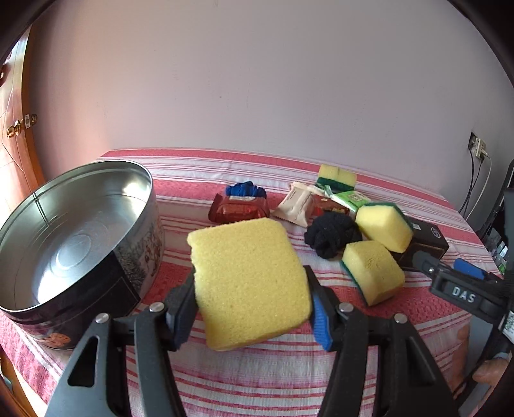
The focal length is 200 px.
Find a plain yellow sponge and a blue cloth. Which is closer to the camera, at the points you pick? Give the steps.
Plain yellow sponge: pixel (249, 282), depth: about 9.6 cm
Blue cloth: pixel (246, 189), depth: about 27.9 cm
Compare the depths: 9.6 < 27.9
Answer: plain yellow sponge
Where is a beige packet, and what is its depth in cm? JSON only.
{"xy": [297, 205], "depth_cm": 27.5}
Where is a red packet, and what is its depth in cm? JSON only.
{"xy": [239, 210], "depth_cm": 24.2}
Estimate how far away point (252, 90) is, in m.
0.387
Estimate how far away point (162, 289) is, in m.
0.168
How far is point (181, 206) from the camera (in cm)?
27.5
